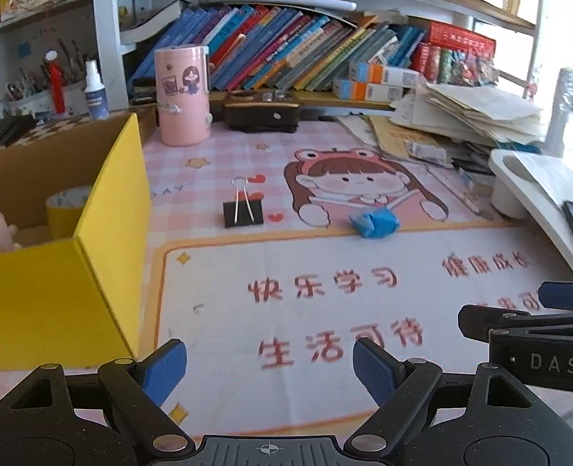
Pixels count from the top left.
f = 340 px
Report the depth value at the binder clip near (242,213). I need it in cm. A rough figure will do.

35 cm

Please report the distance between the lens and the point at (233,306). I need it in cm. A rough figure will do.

26 cm

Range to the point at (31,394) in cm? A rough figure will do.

6 cm

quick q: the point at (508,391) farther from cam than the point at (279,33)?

No

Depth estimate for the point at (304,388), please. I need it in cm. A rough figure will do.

21 cm

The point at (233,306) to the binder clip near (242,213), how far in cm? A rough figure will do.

12 cm

